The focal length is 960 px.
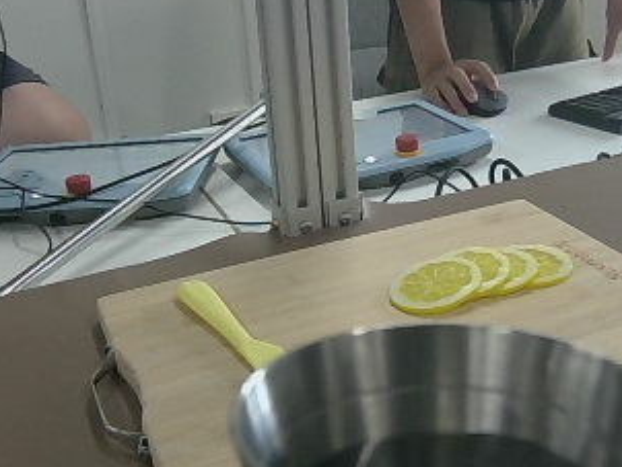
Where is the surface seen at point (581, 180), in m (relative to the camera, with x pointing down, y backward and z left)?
(-0.046, -0.812, -0.233)

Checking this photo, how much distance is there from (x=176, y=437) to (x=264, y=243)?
10.29 inches

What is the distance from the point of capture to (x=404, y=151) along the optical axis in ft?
3.75

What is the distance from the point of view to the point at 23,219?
1.10 m

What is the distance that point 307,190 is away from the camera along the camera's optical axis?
2.382 ft

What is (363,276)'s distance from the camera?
633mm

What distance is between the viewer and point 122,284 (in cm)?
68.9

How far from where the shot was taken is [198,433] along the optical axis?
19.04 inches

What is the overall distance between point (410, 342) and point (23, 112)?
4.242 feet

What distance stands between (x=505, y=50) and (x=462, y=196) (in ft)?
3.21

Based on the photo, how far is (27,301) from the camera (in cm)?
68.0

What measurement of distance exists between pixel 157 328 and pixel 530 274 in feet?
0.77

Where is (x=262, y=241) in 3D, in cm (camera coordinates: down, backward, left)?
(0.6, -72.8, 3.6)

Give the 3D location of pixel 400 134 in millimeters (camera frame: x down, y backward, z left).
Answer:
(-126, -1215, -114)

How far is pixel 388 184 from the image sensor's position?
1114 millimetres

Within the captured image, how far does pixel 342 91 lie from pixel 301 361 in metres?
0.48

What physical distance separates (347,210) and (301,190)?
4.2cm

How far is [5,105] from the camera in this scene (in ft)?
4.78
